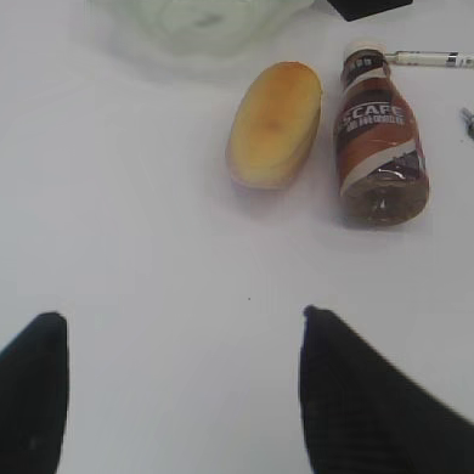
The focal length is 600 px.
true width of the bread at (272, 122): 5.9 cm
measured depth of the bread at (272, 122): 40.5 cm
